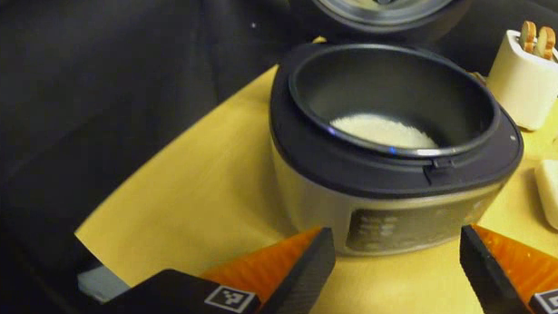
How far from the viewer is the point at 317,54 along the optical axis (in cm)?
29.9

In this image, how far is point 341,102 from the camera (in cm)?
35.2

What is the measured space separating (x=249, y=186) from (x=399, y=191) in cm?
23.3

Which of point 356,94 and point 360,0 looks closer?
point 360,0

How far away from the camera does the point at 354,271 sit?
0.275 meters

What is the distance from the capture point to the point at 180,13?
748 mm

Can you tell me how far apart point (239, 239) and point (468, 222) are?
0.240 m

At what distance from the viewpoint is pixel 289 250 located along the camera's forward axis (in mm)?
135

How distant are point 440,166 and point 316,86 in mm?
181

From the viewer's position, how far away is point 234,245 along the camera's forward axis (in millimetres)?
315

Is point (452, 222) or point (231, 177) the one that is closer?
point (452, 222)

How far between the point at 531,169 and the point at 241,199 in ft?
1.435

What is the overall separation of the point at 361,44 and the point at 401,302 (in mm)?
327

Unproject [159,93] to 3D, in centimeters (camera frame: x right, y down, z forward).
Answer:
(-38.7, -19.1, 83.6)

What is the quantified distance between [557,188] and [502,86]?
0.826ft

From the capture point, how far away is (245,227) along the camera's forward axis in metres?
0.333

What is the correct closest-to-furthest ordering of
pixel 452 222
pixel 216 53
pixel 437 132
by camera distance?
1. pixel 452 222
2. pixel 437 132
3. pixel 216 53

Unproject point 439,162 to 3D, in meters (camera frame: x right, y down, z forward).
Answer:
(0.111, 0.008, 0.181)

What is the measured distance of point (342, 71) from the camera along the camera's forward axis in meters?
0.325

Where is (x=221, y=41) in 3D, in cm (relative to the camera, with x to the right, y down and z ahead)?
(-21.0, -39.6, 86.5)

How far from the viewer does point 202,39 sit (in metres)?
0.874

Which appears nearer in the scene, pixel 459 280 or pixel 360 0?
pixel 459 280

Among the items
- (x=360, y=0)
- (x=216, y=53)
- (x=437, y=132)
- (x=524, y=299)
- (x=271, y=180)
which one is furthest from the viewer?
(x=216, y=53)
